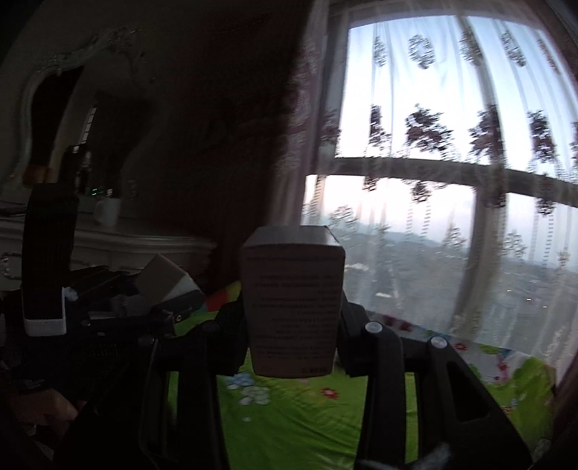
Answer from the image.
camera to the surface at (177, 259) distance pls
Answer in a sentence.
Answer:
The camera is 65.0 centimetres from the surface at (177, 259).
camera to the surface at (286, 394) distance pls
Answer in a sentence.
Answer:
The camera is 33.4 centimetres from the surface at (286, 394).
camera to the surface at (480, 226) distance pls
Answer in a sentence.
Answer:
The camera is 50.8 centimetres from the surface at (480, 226).
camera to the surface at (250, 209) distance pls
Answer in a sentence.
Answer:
The camera is 70.5 centimetres from the surface at (250, 209).
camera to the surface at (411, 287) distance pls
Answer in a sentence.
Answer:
The camera is 64.1 centimetres from the surface at (411, 287).
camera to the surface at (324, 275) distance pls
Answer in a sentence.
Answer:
The camera is 8.1 centimetres from the surface at (324, 275).
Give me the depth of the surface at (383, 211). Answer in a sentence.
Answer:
I'd estimate 70.7 centimetres.
